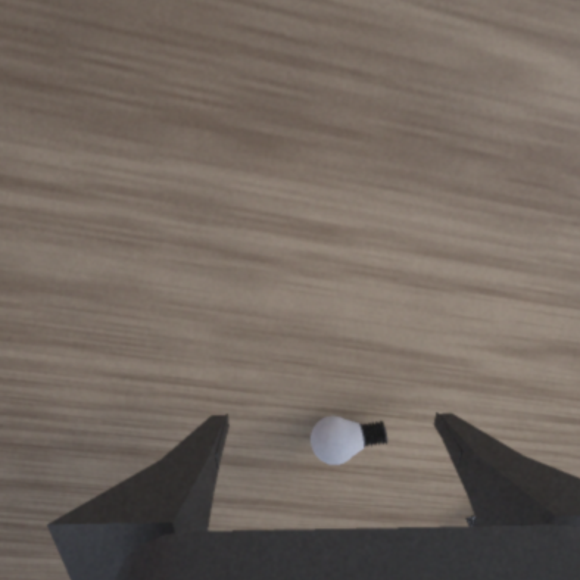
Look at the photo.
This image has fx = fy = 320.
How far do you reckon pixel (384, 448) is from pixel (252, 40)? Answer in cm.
~19.1 cm.
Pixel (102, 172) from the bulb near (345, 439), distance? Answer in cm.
~14.9 cm.
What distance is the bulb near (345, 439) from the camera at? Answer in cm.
~14.5 cm.
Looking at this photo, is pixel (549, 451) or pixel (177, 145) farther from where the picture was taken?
Pixel (549, 451).
